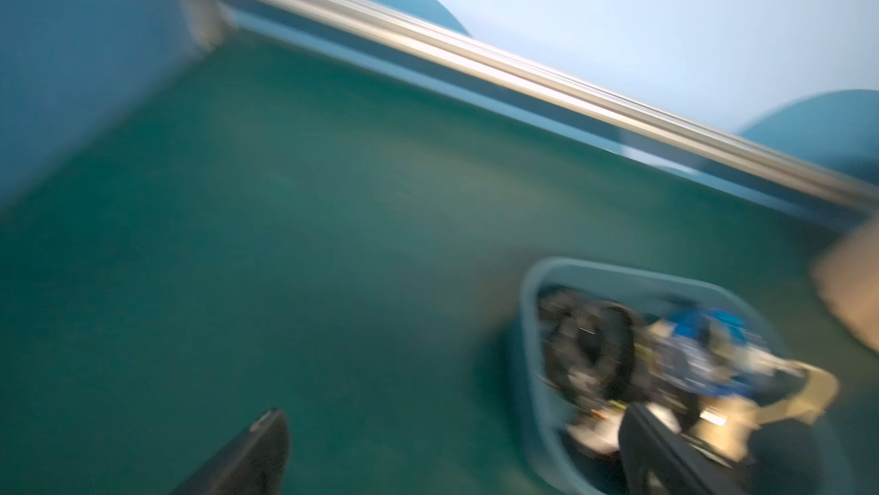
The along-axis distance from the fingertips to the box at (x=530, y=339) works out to 103 millimetres.
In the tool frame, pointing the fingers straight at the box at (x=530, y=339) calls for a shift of 52 millimetres right and 85 millimetres down.
